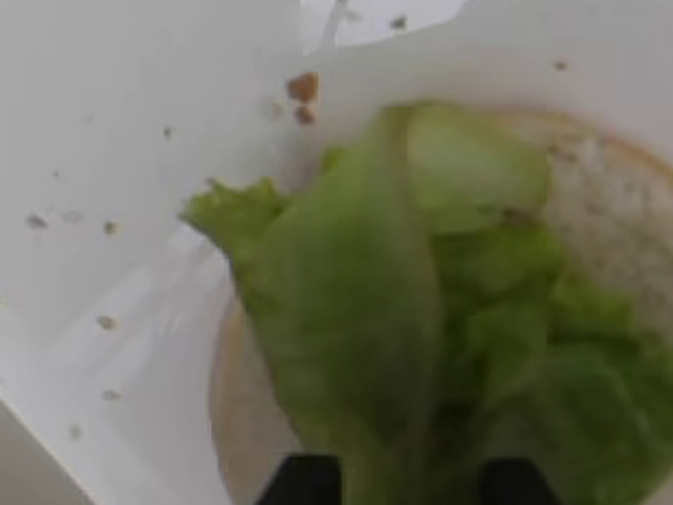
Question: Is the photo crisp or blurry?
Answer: The photo is rather blurry, with soft edges and little fine detail.

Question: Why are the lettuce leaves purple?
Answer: They aren't purple; they're green.

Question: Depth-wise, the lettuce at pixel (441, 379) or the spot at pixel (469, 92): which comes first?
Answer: lettuce at pixel (441, 379)

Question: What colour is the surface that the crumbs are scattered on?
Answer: The surface under the crumbs is white.

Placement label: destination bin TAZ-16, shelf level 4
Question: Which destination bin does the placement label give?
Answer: TAZ-16

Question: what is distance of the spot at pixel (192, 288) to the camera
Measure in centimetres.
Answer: 17.2

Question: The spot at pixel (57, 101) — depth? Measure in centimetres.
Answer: 16.4

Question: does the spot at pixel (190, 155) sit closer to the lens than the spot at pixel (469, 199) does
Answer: no

